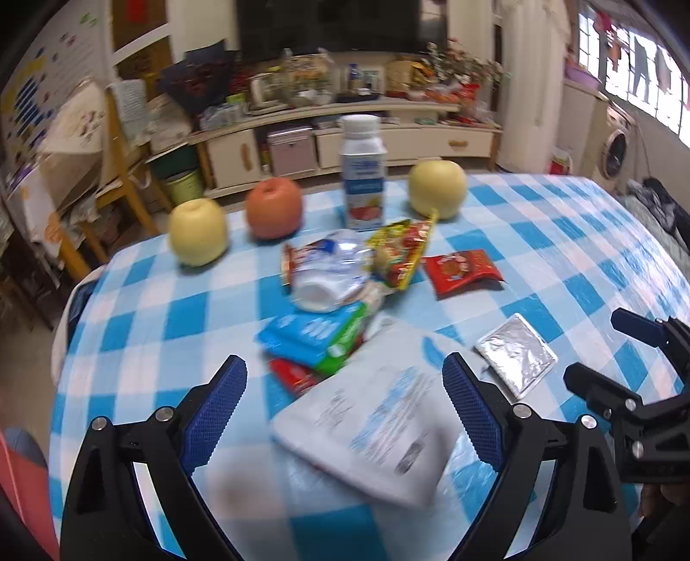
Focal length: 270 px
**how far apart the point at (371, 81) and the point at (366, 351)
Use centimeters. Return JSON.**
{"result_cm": 160.1}

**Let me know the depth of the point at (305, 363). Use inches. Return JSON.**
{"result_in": 6.7}

